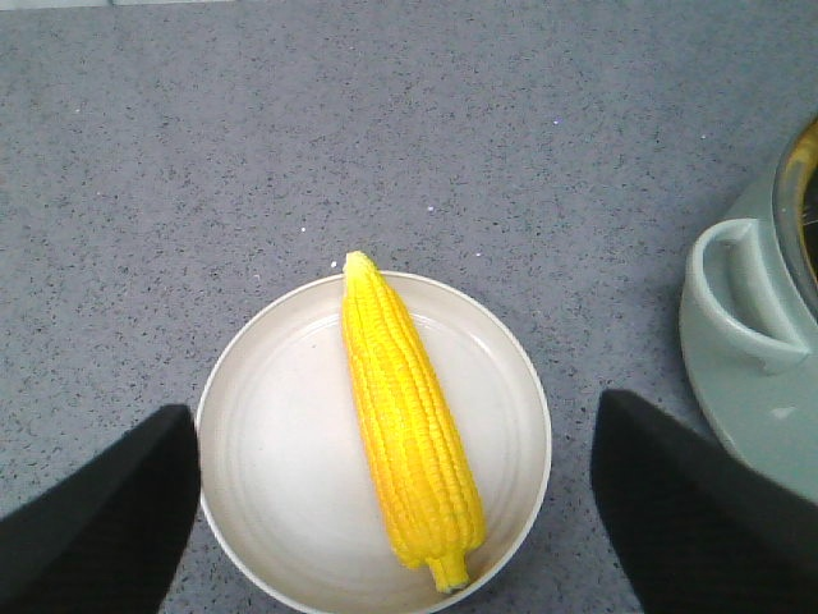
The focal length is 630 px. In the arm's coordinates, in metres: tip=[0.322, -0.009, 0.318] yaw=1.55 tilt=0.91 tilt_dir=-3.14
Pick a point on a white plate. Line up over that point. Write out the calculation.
White plate: pixel (288, 495)
Spot straight below the gripper: (396, 573)
Offset right in the picture ≈ -0.060 m
Offset up in the picture ≈ 0.039 m
Picture right, in the arm's axes = (cos(yaw), sin(yaw)) = (cos(1.55), sin(1.55)) = (0.021, 1.000)
Picture up, in the arm's axes = (-sin(yaw), cos(yaw)) = (-1.000, 0.021)
Move = offset right * picture right + offset up * picture up = -0.060 * (0.021, 1.000) + 0.039 * (-1.000, 0.021) = (-0.040, -0.059) m
Goal = tip + move = (0.322, -0.009) + (-0.040, -0.059) = (0.282, -0.068) m
Distance to move = sqrt((-0.040)^2 + (-0.059)^2) = 0.071 m
Already lined up (within 0.02 m)? 0.071 >= 0.02, so no
